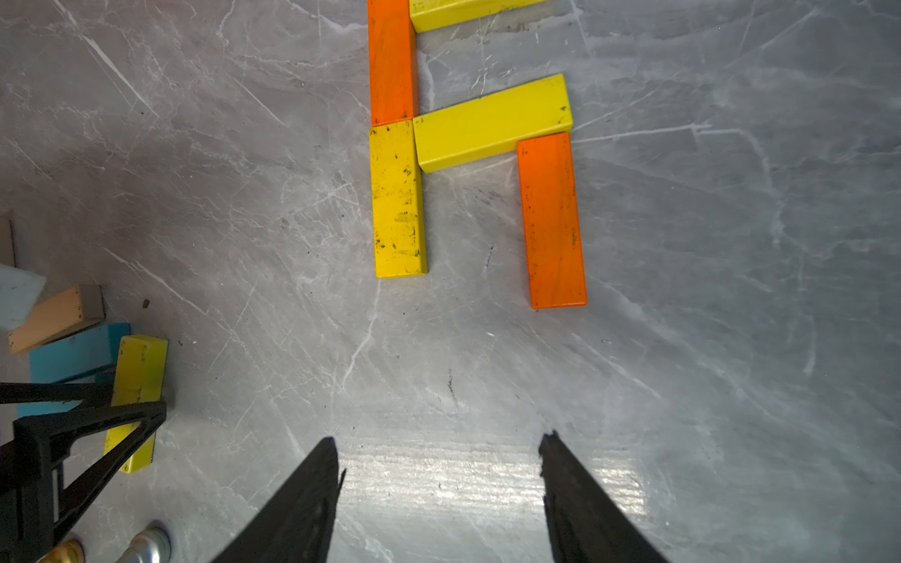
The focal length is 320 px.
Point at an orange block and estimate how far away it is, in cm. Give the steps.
Pixel: (545, 153)
Edge pixels: (543, 136), (559, 307)
Span in pixels = √((559 - 543)² + (307 - 136)²) = 172 px
Actual span ≈ 8.9 cm
Depth = focal length · actual span / span in pixels = 320 · 8.9 / 172 = 16.6 cm
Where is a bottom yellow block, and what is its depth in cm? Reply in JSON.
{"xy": [142, 350], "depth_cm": 23.4}
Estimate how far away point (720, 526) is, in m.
0.158
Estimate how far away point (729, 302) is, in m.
0.164
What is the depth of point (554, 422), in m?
0.179
